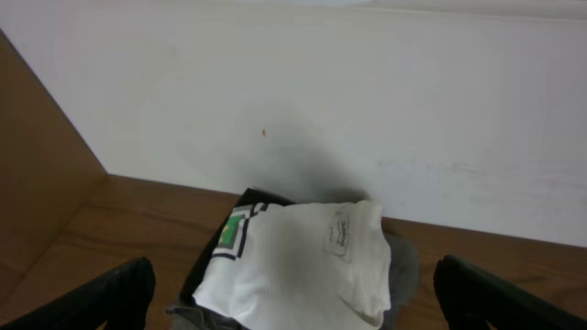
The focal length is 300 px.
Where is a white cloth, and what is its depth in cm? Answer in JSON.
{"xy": [304, 280], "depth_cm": 34.5}
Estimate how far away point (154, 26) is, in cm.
34.3
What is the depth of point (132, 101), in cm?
44.1
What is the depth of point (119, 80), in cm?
41.4
